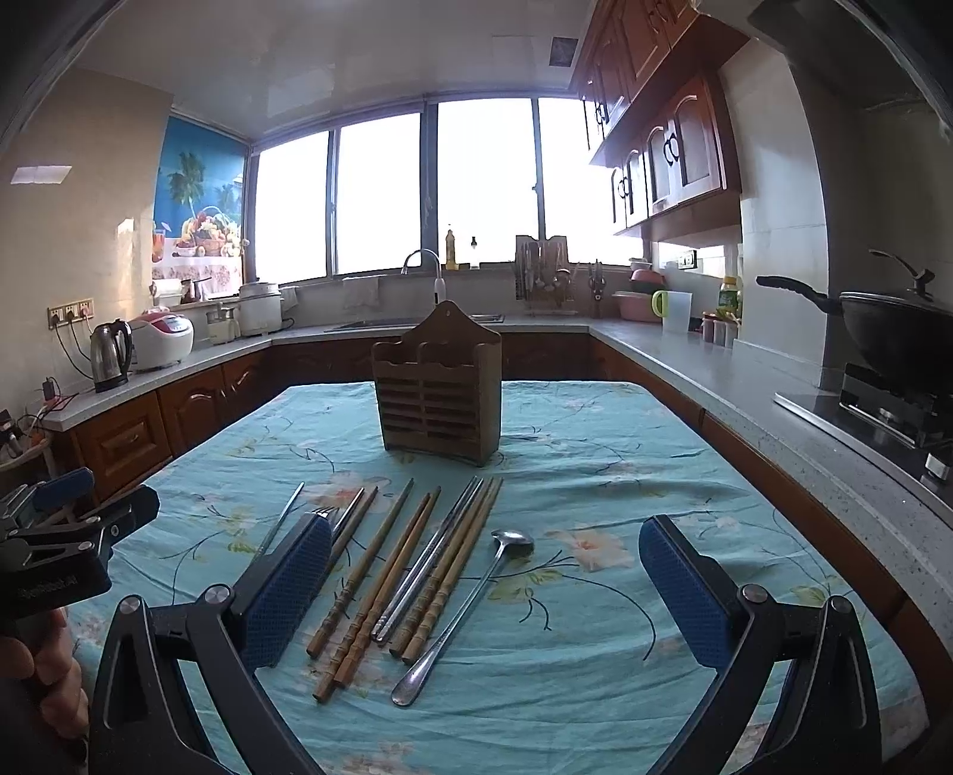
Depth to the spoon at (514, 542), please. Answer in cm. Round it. approximately 28 centimeters
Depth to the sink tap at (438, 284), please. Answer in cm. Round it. approximately 178 centimeters
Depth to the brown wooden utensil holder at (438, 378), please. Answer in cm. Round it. approximately 41 centimeters
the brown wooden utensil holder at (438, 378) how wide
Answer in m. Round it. approximately 0.16 meters
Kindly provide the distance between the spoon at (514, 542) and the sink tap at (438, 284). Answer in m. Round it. approximately 1.69 meters
